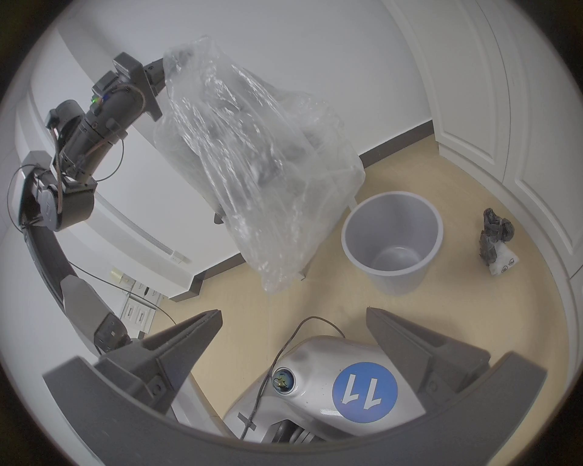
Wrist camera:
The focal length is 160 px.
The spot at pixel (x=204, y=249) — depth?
It's about 92.2 centimetres away.
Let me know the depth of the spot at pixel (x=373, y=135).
The camera is 71.8 centimetres from the spot at pixel (x=373, y=135).
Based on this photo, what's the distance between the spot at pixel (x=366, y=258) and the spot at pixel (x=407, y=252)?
Straight line: 14.7 centimetres.
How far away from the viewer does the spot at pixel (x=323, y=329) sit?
48.4 centimetres or so.
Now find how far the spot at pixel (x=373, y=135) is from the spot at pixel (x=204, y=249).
They're about 122.0 centimetres apart.
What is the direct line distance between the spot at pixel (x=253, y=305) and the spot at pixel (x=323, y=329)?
Just about 40.0 centimetres.
